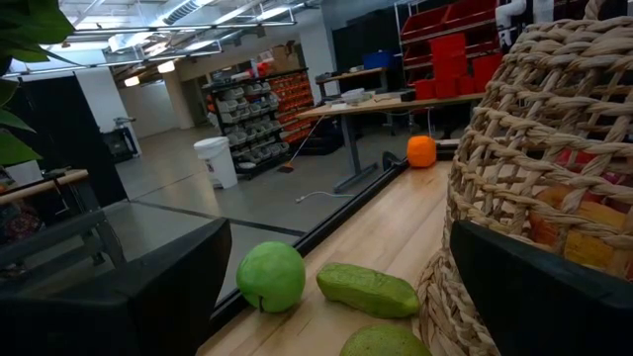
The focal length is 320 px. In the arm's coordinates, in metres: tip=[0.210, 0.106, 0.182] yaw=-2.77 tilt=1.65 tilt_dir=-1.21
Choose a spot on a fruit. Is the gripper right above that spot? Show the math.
Fruit: pixel (271, 270)
Spot straight below the gripper: below the picture
Gap right in the picture ≈ -0.090 m
Gap up in the picture ≈ 0.219 m
Picture right, in the arm's axes = (cos(yaw), sin(yaw)) = (cos(-2.77), sin(-2.77)) = (-0.932, -0.363)
Picture up, in the arm's axes = (-sin(yaw), cos(yaw)) = (0.363, -0.932)
Move = gap right * picture right + gap up * picture up = -0.090 * (-0.932, -0.363) + 0.219 * (0.363, -0.932) = (0.163, -0.171) m
Target = tip + move = (0.210, 0.106) + (0.163, -0.171) = (0.373, -0.065) m
Length of the move = sqrt(0.163^2 + (-0.171)^2) = 0.236 m
Lined up (within 0.02 m)? 0.236 >= 0.02, so no
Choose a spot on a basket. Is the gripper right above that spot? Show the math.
Basket: pixel (555, 108)
Spot straight below the gripper: below the picture
Gap right in the picture ≈ 0.133 m
Gap up in the picture ≈ 0.090 m
Picture right, in the arm's axes = (cos(yaw), sin(yaw)) = (cos(-2.77), sin(-2.77)) = (-0.932, -0.363)
Picture up, in the arm's axes = (-sin(yaw), cos(yaw)) = (0.363, -0.932)
Move = gap right * picture right + gap up * picture up = 0.133 * (-0.932, -0.363) + 0.090 * (0.363, -0.932) = (-0.091, -0.132) m
Target = tip + move = (0.210, 0.106) + (-0.091, -0.132) = (0.119, -0.026) m
Length of the move = sqrt((-0.091)^2 + (-0.132)^2) = 0.160 m
Lined up (within 0.02 m)? 0.160 >= 0.02, so no
